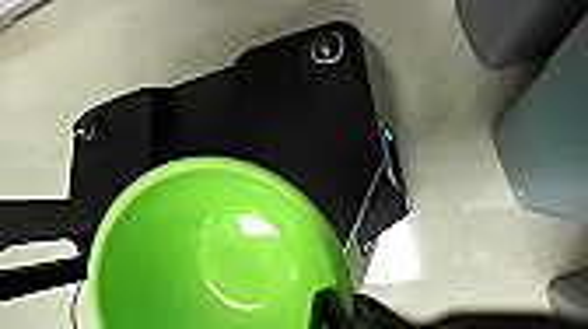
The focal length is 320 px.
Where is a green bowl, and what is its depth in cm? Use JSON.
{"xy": [218, 257], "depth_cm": 18.0}
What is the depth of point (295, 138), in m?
0.484
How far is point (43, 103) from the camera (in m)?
1.194
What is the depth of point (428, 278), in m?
0.670
